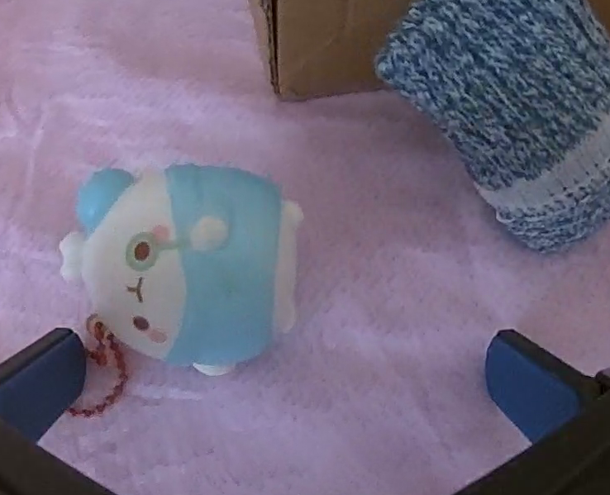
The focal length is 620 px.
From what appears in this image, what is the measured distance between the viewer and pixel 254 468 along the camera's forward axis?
0.138m

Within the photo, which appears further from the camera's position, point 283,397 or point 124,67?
point 124,67

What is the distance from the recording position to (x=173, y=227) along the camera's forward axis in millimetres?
117

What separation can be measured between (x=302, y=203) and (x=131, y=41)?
0.086 m

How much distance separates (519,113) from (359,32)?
53 millimetres

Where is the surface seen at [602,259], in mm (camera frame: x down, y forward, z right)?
(5, 164, 86)

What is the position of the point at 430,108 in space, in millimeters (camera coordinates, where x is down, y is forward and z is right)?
(-31, 136, 29)

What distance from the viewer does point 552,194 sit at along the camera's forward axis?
5.67 inches

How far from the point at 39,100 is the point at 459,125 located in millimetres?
131

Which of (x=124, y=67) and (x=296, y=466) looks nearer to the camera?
(x=296, y=466)

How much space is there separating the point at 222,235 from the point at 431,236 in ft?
0.231

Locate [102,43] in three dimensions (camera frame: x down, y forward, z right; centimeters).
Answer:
(-6.9, 19.4, -6.9)

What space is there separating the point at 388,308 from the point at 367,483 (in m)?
0.045

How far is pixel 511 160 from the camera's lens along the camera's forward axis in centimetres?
13.9

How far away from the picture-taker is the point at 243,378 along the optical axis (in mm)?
147

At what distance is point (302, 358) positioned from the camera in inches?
5.91

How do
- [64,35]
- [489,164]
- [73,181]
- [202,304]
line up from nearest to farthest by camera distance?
1. [202,304]
2. [489,164]
3. [73,181]
4. [64,35]

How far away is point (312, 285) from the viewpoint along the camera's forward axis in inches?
6.25

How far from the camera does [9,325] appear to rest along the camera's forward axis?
0.490 feet

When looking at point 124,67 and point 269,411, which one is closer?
point 269,411

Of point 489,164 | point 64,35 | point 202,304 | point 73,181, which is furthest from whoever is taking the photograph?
point 64,35

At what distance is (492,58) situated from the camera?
0.421 feet

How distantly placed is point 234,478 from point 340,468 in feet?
0.081
